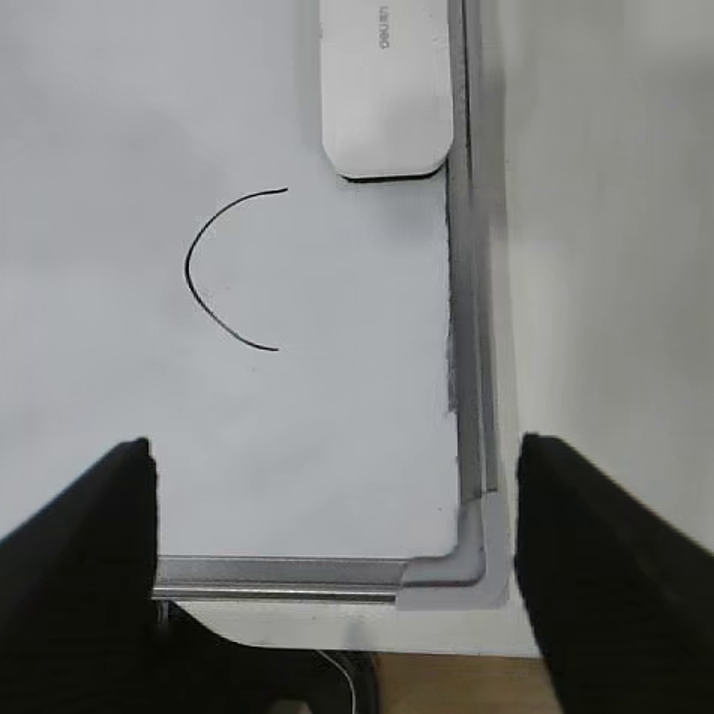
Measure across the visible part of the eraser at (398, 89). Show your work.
Actual size ≈ 6.4 cm
Endpoints: (320, 89), (452, 89)
Size in the image = 452 − 320 = 132 px
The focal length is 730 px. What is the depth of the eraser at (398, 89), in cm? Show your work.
Depth = focal length × actual size ÷ size in the image = 730 × 6.4 ÷ 132 = 35.4 cm
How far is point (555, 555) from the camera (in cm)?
10.3
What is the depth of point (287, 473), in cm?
33.1
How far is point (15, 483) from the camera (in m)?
0.34
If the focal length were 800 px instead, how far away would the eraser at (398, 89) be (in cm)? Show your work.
Depth = focal length × actual size ÷ size in the image = 800 × 6.4 ÷ 132 = 38.8 cm
